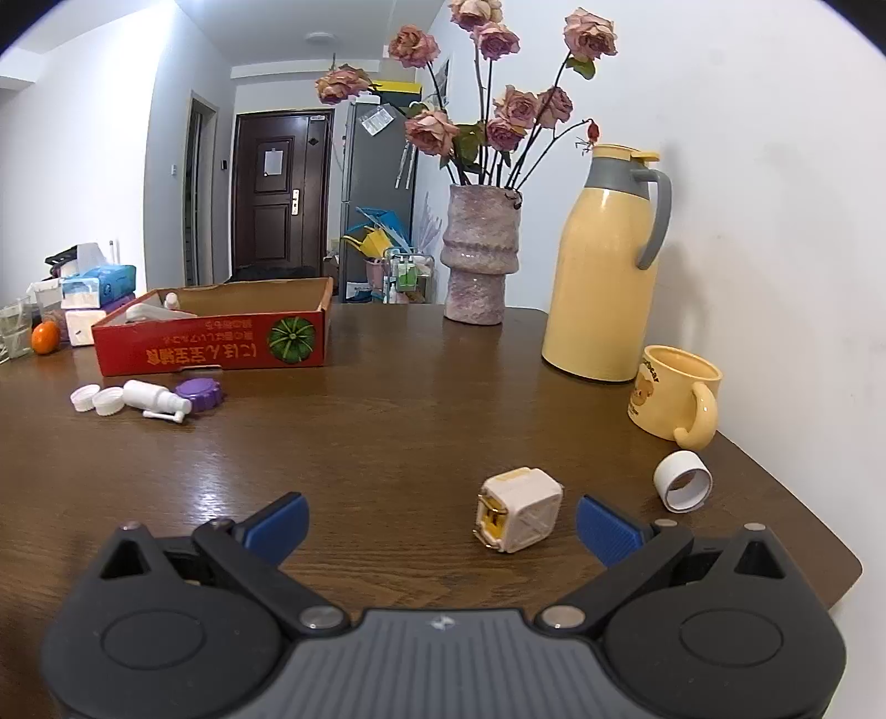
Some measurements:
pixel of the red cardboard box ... (211,345)
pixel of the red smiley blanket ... can't see any red smiley blanket
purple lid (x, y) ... (199,394)
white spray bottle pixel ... (155,400)
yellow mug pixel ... (673,398)
